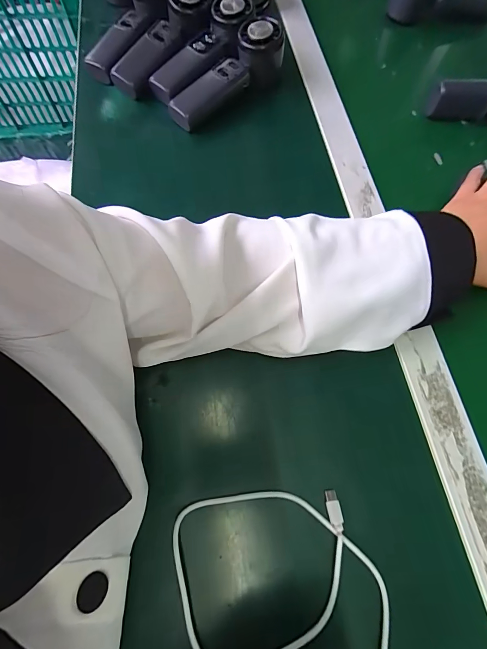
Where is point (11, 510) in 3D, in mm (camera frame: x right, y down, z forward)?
(-114, 90, 166)

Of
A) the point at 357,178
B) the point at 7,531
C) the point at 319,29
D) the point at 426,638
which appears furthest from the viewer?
the point at 319,29

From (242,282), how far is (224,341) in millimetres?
54

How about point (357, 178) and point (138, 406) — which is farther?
point (357, 178)

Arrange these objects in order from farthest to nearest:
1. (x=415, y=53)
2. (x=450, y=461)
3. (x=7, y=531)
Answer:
1. (x=415, y=53)
2. (x=450, y=461)
3. (x=7, y=531)

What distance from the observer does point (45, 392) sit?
0.572 ft

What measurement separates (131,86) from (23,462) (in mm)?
433

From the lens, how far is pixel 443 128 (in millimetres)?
428

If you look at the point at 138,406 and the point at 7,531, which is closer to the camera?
the point at 7,531

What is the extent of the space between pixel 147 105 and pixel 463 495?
0.523 meters

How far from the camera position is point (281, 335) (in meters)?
0.275

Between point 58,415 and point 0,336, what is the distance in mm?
53

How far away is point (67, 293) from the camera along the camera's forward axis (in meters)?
0.162

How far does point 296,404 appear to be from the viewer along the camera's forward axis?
0.307 meters

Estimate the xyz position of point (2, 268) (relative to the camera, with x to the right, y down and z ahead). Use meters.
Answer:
(-0.106, -0.026, 0.142)

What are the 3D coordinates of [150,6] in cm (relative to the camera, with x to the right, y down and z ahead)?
(-12.3, -42.1, 40.8)

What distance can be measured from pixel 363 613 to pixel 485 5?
779mm

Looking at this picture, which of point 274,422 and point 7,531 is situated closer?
point 7,531

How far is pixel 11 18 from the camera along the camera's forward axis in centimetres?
62.2

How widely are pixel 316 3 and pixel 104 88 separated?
53.4 cm

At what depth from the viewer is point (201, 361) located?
0.294 metres

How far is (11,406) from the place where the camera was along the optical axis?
0.166 metres

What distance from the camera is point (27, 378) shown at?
167mm
